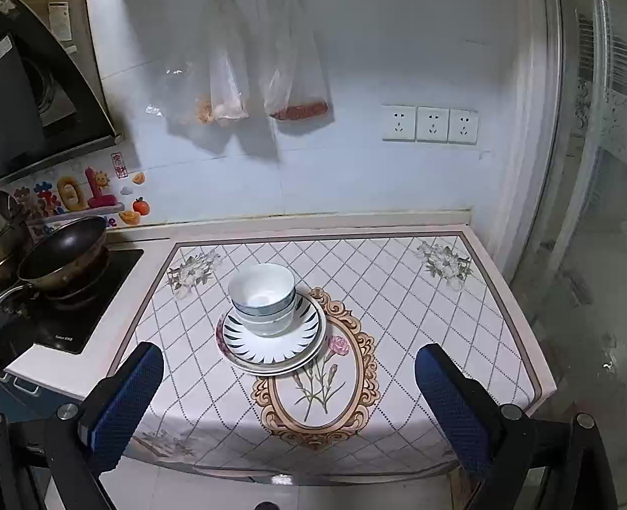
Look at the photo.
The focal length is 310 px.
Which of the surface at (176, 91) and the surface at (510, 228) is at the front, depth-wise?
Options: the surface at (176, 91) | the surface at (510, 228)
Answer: the surface at (176, 91)
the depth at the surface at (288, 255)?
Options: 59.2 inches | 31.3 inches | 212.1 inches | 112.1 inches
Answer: 31.3 inches
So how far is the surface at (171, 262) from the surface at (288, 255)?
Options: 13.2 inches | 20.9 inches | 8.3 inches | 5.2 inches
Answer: 13.2 inches
